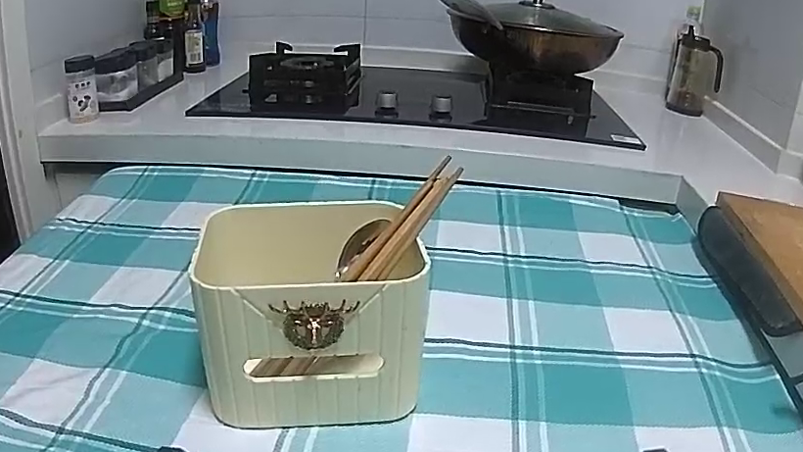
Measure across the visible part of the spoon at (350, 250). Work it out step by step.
Physical span ≈ 5.5 cm
Edge pixels: (335, 268), (379, 218)
Apparent span = sqrt((379 - 335)^2 + (268 - 218)^2) = 67 px
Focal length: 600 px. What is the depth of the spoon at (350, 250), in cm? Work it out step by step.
Distance = focal length * physical span / apparent span = 600 * 5.5 / 67 = 49.3 cm
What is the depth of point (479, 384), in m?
0.491
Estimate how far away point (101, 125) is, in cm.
88.1
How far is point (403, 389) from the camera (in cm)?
43.7
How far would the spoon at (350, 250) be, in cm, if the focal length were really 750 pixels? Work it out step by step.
Distance = focal length * physical span / apparent span = 750 * 5.5 / 67 = 61.6 cm
